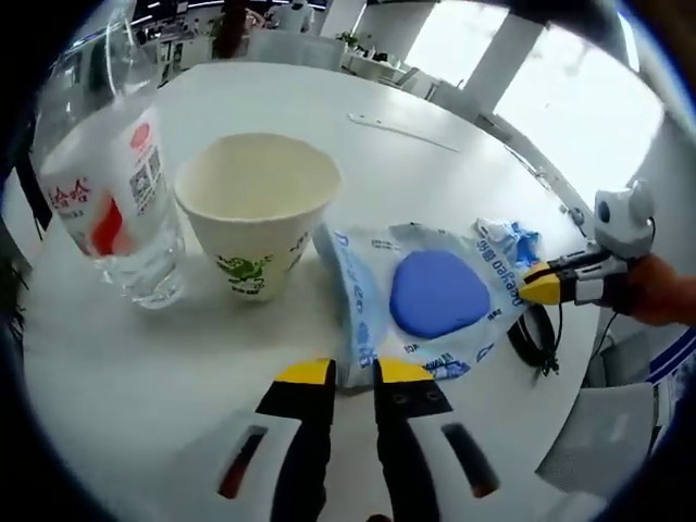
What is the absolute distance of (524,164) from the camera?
1115mm

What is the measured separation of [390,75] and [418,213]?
368.7 centimetres

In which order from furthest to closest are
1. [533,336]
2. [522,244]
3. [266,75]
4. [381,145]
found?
[266,75] > [381,145] > [522,244] > [533,336]

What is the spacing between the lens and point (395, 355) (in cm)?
13.5

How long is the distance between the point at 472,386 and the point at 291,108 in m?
0.452

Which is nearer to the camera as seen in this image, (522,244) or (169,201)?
(169,201)

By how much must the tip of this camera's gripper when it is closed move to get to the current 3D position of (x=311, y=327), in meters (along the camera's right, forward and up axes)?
(-0.025, 0.012, 0.008)

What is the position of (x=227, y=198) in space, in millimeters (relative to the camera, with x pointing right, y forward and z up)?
(-68, 105, 33)

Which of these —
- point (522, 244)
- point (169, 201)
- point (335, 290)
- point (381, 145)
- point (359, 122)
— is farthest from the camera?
point (359, 122)

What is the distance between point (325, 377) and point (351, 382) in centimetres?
3.4

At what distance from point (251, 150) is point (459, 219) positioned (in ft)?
0.853

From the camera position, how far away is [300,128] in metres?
0.282

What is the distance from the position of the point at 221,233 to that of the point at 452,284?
0.569 feet

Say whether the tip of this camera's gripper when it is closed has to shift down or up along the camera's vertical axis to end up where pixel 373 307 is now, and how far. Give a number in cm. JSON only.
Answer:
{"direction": "up", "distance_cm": 2.0}

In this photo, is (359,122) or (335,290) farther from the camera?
(359,122)

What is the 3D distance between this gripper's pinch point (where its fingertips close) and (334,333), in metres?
0.019

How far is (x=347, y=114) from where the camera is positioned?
373 mm

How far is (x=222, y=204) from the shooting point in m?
0.103

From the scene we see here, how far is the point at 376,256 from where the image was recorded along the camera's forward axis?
0.566 ft

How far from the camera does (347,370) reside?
12.0cm

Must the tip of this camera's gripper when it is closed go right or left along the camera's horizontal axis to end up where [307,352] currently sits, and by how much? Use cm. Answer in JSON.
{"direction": "left", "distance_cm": 2.6}

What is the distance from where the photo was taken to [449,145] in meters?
0.490

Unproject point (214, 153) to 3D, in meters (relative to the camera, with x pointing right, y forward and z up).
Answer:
(-0.068, 0.087, 0.051)

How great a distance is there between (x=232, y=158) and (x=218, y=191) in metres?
0.019

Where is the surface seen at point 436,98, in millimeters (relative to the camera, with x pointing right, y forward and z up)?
(826, 1801, 1640)

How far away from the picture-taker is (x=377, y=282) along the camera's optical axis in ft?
0.527

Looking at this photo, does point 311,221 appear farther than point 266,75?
No
